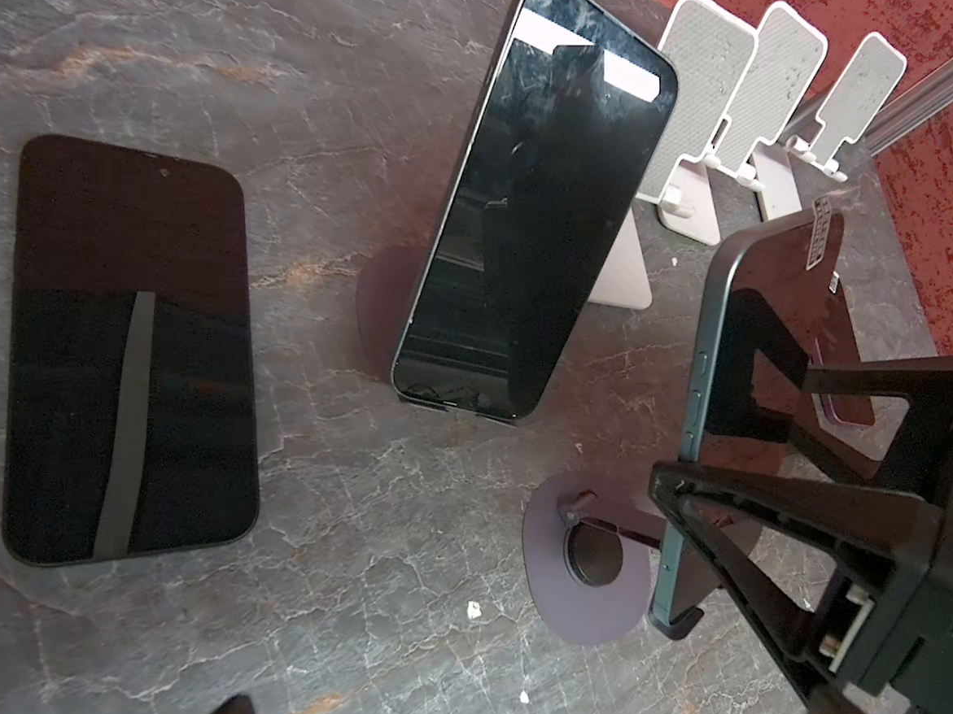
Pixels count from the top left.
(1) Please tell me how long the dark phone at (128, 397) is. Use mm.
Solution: 146
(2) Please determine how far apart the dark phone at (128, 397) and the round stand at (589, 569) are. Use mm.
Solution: 209
